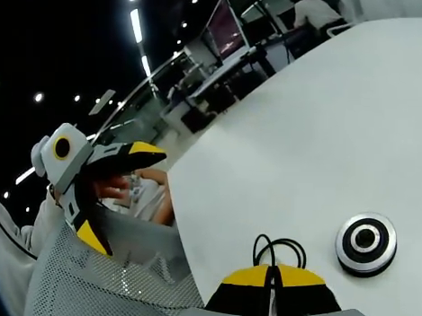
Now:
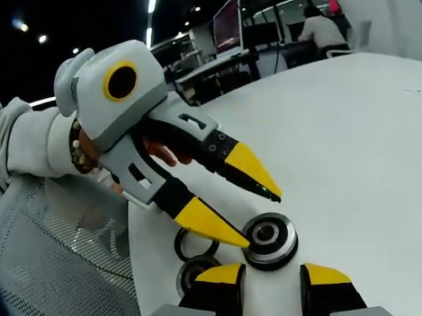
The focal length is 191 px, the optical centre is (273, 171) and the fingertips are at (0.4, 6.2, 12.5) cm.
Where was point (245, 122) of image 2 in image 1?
[271, 121]
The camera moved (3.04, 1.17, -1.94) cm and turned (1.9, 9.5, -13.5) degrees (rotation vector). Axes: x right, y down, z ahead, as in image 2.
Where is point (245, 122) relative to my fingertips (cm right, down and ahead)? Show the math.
In image 1: (271, 121)
Lens distortion: too large to triangulate
Depth by eye ≈ 33.8 cm
Right of the camera ≈ -5.1 cm
Down from the camera ≈ -8.9 cm
From the fingertips = (right, down, depth) - fingertips = (-5.1, -8.9, 33.8) - (0.4, 6.2, 12.5) = (-5.5, -15.1, 21.3) cm
Is that point where the fingertips would close? no
